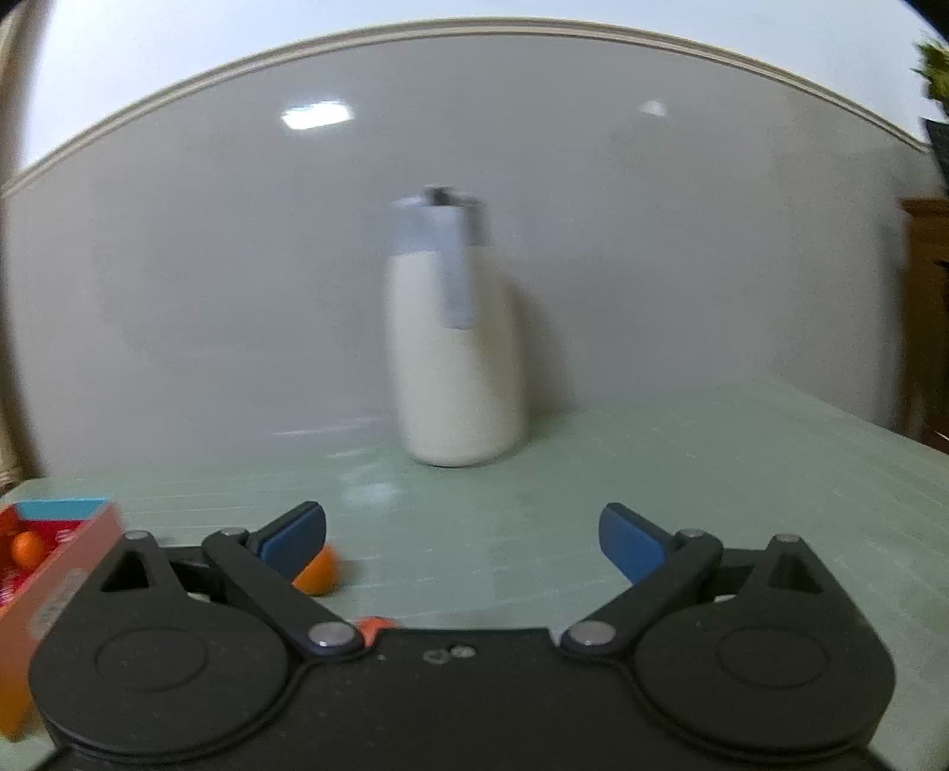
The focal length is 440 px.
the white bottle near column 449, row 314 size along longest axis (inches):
10.1
